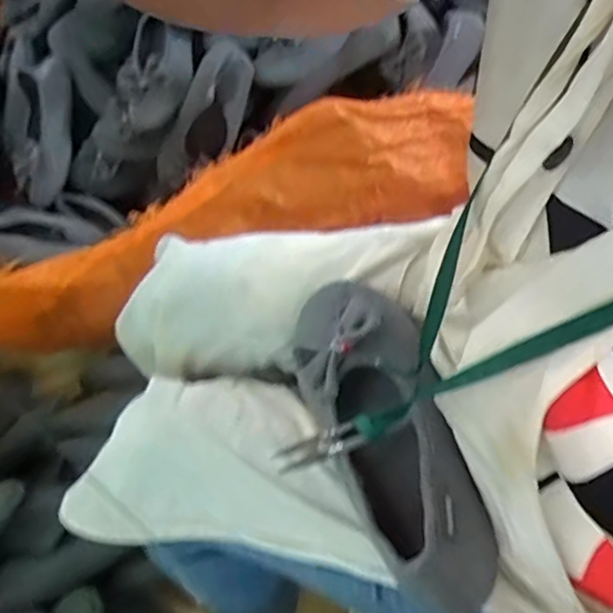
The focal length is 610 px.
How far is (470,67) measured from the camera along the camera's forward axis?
0.859 m

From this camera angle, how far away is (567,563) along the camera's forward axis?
33.8 centimetres

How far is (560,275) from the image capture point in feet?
0.781

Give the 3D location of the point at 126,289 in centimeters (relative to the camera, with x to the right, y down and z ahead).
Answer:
(-24.1, -2.4, 81.7)

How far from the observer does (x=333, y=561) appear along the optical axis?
0.431 m

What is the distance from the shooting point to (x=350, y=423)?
42.2 centimetres

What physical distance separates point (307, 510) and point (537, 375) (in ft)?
0.770

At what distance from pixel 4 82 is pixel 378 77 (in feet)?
2.318

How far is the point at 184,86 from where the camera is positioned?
0.866 metres

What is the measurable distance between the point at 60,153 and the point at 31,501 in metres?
0.542

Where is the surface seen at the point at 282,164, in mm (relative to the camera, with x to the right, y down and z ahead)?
(-29, -173, 741)

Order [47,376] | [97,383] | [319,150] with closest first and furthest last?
[319,150]
[97,383]
[47,376]

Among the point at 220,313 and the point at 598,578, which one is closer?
the point at 598,578

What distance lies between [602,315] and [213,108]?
0.725m

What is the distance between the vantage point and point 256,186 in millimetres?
756

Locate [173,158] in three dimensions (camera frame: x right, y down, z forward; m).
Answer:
(-0.189, -0.210, 0.864)

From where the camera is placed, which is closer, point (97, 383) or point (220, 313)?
point (220, 313)

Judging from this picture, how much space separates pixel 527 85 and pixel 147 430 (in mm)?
362

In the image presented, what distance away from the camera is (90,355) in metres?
1.019

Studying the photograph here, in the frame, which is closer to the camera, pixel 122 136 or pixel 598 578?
pixel 598 578

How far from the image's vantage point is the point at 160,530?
1.487 feet

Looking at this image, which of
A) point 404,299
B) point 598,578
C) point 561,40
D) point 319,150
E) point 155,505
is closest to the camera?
point 561,40

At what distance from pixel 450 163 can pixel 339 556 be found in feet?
1.723
